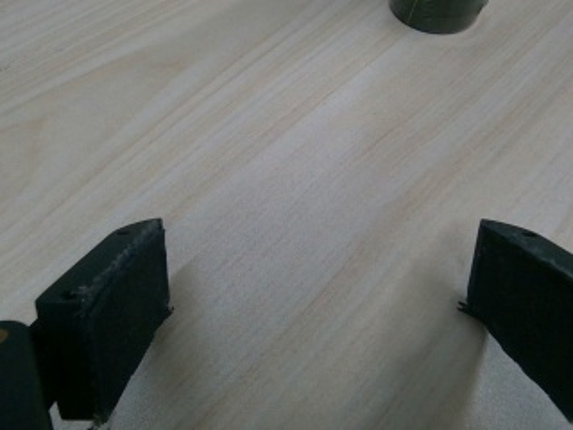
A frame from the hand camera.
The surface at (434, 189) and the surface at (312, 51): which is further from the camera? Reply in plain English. Of the surface at (434, 189) and the surface at (312, 51), the camera is farther from the surface at (312, 51).
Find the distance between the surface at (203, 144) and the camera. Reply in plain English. The estimated depth of the surface at (203, 144) from the camera is 5.1 inches.
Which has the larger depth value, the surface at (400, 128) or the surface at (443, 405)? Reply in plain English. As for the surface at (400, 128) and the surface at (443, 405), the farther away is the surface at (400, 128).
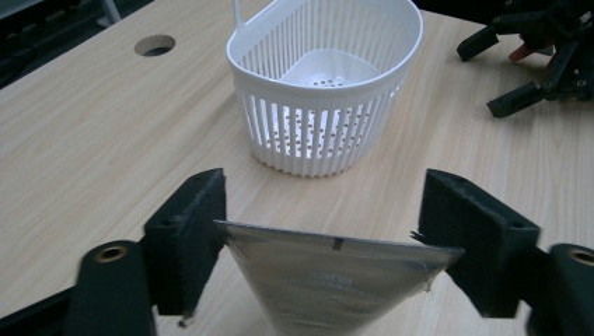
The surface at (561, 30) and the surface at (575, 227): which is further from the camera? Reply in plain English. Of the surface at (561, 30) and the surface at (575, 227), the camera is farther from the surface at (561, 30).
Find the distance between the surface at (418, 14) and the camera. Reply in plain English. The estimated depth of the surface at (418, 14) from the camera is 8.8 inches.
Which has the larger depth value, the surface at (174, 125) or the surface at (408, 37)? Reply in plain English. As for the surface at (174, 125) and the surface at (408, 37), the farther away is the surface at (174, 125).
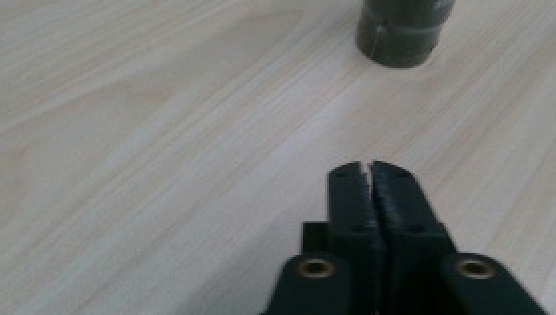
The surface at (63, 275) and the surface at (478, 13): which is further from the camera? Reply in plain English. Of the surface at (63, 275) and the surface at (478, 13), the camera is farther from the surface at (478, 13).
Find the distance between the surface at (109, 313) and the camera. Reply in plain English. The estimated depth of the surface at (109, 313) from the camera is 5.3 inches.
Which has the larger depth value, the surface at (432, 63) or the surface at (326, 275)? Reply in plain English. As for the surface at (432, 63) and the surface at (326, 275), the farther away is the surface at (432, 63).
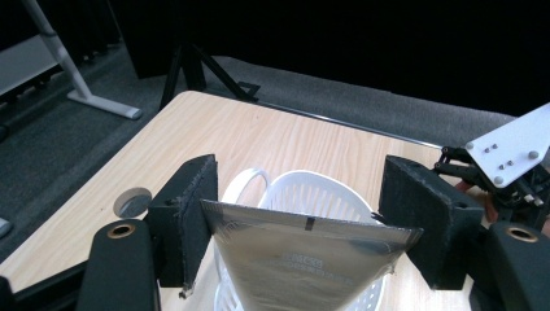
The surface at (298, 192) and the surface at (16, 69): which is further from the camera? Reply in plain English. Of the surface at (298, 192) and the surface at (16, 69), the camera is farther from the surface at (16, 69).
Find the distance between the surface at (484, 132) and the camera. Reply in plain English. The estimated depth of the surface at (484, 132) from the camera is 53.5 inches.
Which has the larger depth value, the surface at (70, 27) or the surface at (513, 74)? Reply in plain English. As for the surface at (70, 27) and the surface at (513, 74), the farther away is the surface at (70, 27).
